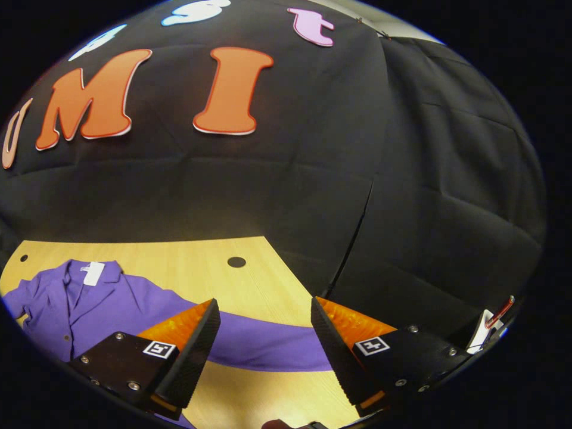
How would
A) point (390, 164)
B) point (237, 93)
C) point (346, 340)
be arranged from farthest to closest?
point (390, 164), point (237, 93), point (346, 340)

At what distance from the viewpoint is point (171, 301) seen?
12.60 inches

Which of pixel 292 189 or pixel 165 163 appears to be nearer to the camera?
pixel 165 163

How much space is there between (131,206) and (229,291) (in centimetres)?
38.3

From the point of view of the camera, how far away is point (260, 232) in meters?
0.67

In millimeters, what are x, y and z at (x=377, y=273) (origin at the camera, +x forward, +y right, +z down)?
(732, 406, 281)

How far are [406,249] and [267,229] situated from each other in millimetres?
546

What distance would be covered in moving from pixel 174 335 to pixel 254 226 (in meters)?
0.57

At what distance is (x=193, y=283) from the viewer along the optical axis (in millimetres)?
401

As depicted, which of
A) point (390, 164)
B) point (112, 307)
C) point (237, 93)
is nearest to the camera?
point (112, 307)

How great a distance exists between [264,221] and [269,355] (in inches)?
18.74

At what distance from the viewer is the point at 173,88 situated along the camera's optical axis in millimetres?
287

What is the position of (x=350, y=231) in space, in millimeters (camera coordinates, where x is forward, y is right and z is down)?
(774, 271, 79)

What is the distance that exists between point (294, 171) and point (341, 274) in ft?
2.07

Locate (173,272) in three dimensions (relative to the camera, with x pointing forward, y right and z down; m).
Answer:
(0.418, -0.291, 0.174)

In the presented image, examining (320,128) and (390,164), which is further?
(390,164)

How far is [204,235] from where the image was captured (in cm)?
58.8

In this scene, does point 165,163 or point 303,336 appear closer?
point 303,336

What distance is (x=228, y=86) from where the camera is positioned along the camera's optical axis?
0.34 m

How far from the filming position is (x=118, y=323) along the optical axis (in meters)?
0.19

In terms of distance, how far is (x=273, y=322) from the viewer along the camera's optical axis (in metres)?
0.34

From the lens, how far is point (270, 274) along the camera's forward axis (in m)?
0.51

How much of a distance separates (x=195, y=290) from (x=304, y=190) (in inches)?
18.22
